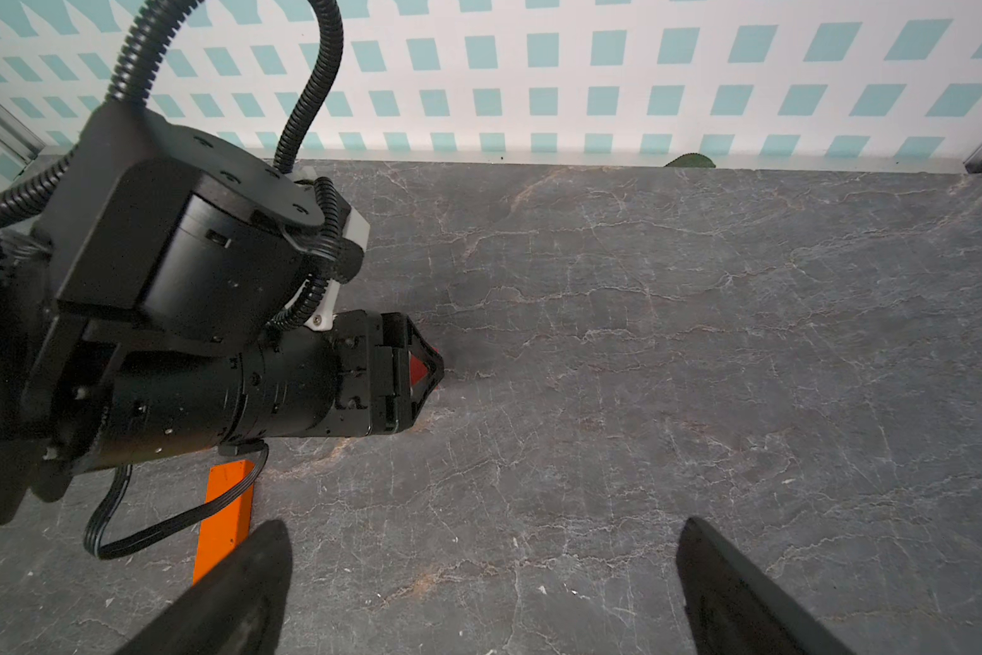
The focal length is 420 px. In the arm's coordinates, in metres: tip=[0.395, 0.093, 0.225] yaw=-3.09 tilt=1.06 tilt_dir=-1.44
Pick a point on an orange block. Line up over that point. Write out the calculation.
Orange block: at (227, 527)
Going straight down, the gripper lands at: (530, 598)
Offset right in the picture ≈ -0.214 m
Offset up in the picture ≈ 0.037 m
Picture right, in the arm's axes = (cos(yaw), sin(yaw)) = (cos(-3.09), sin(-3.09)) = (-0.999, -0.052)
Picture up, in the arm's axes = (-sin(yaw), cos(yaw)) = (0.052, -0.999)
Move = offset right × picture right + offset up × picture up = -0.214 × (-0.999, -0.052) + 0.037 × (0.052, -0.999) = (0.216, -0.026) m
Goal = tip + move = (0.395, 0.093) + (0.216, -0.026) = (0.611, 0.067) m
Distance to move = √(0.216² + (-0.026)²) = 0.218 m
Lined up before moving (within 0.02 m)? 0.218 ≥ 0.02, so no
